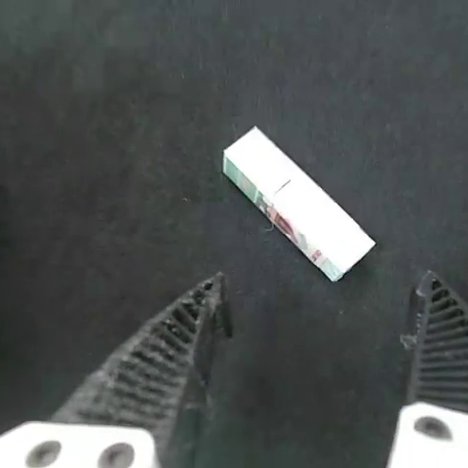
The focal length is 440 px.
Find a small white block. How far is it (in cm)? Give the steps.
Location: (297, 205)
Endpoints: (235, 142), (355, 263)
Span in pixels = sqrt((355 - 235)^2 + (263 - 142)^2) = 170 px
Real span ≈ 6.9 cm
Depth = focal length * real span / span in pixels = 440 * 6.9 / 170 = 17.9 cm
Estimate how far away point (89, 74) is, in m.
0.198
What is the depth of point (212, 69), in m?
0.205
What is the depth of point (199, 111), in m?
0.198
